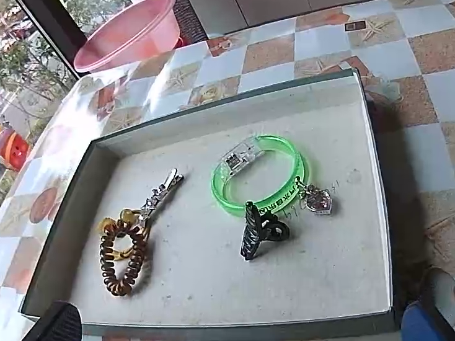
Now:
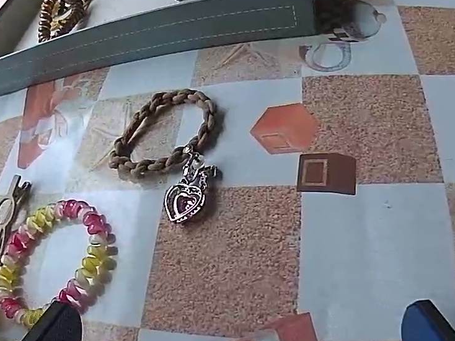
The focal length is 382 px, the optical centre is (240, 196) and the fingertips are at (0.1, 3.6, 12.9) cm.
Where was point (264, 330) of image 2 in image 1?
out of view
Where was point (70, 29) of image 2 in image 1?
[136, 277]
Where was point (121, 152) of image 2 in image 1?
out of view
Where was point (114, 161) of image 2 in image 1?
out of view
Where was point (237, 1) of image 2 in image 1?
[317, 321]
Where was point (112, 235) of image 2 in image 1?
out of view
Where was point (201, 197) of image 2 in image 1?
out of view
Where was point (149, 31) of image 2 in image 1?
[227, 327]
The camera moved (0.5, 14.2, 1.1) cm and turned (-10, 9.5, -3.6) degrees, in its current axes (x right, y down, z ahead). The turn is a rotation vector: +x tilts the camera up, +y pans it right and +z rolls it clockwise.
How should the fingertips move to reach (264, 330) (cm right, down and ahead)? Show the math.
Same point in image 1: out of view, so can't triangulate
Depth by eye ≈ 13.8 cm
Right of the camera ≈ 0.9 cm
Down from the camera ≈ 5.1 cm
From the fingertips = (right, down, depth) - fingertips = (0.9, 5.1, 13.8) - (0.1, 3.6, 12.9) = (0.8, 1.5, 0.9) cm
Would the fingertips close on that exact spot? maybe
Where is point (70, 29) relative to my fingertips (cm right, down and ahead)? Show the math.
Same point in image 1: (136, 277)
Lens distortion: too large to triangulate
Depth by eye ≈ 26.6 cm
Right of the camera ≈ -13.8 cm
Down from the camera ≈ -13.5 cm
From the fingertips = (right, down, depth) - fingertips = (-13.8, -13.5, 26.6) - (0.1, 3.6, 12.9) = (-13.9, -17.1, 13.7) cm
Would the fingertips close on that exact spot? no
